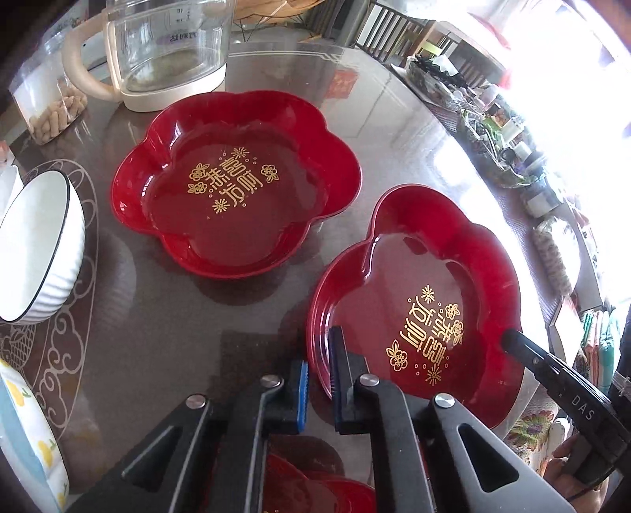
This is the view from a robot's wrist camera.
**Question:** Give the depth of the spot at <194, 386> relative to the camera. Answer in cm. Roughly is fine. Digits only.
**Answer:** 13

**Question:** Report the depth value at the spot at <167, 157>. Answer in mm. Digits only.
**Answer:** 157

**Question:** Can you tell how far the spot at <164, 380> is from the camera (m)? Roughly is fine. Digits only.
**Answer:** 0.12

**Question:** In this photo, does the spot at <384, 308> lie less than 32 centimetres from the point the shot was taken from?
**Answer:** Yes

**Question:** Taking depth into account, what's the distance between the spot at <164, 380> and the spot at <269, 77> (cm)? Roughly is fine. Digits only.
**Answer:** 36

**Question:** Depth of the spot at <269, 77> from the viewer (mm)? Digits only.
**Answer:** 246

